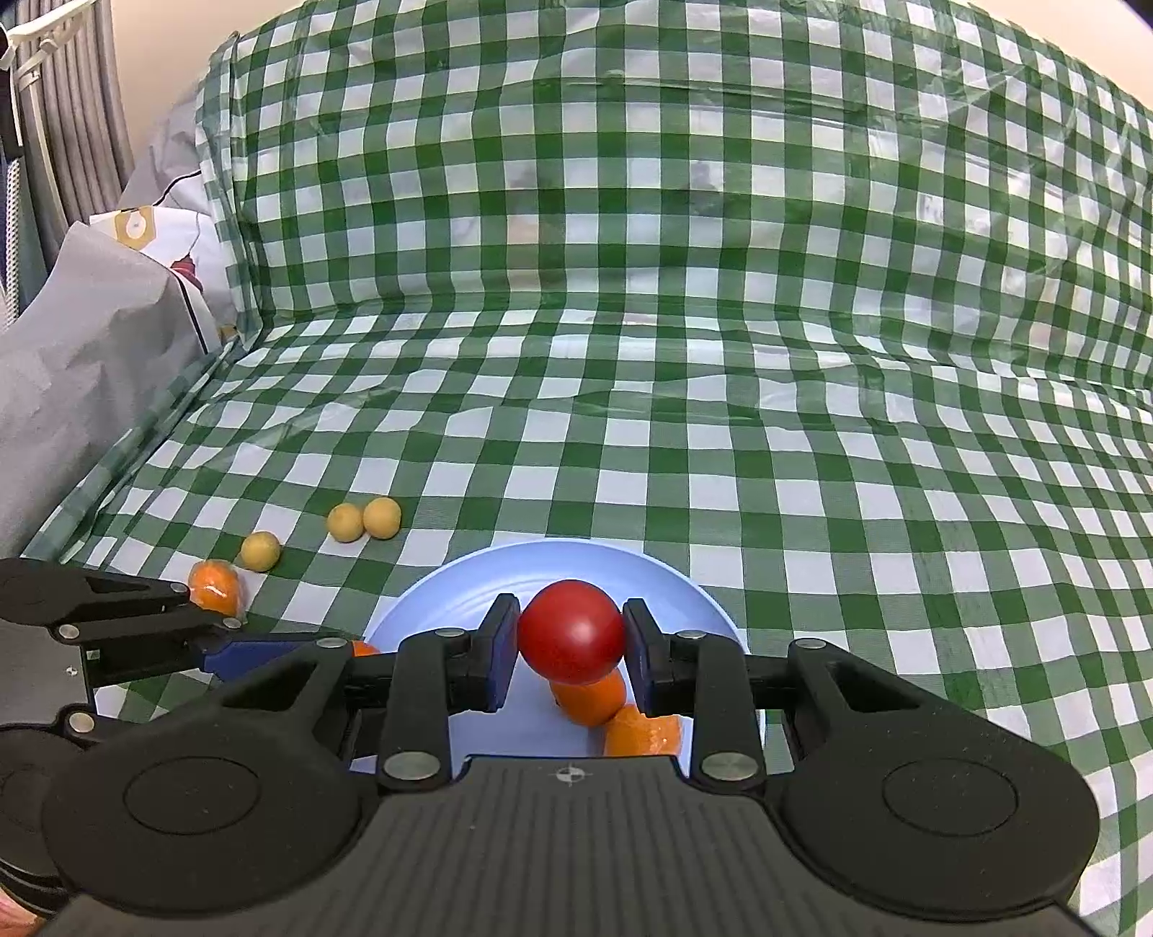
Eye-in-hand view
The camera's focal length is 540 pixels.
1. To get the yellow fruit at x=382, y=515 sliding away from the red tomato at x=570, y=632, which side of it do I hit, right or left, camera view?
right
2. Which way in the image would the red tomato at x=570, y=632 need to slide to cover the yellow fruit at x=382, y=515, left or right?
left
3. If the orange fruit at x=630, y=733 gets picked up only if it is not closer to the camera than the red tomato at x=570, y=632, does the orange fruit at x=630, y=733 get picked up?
yes
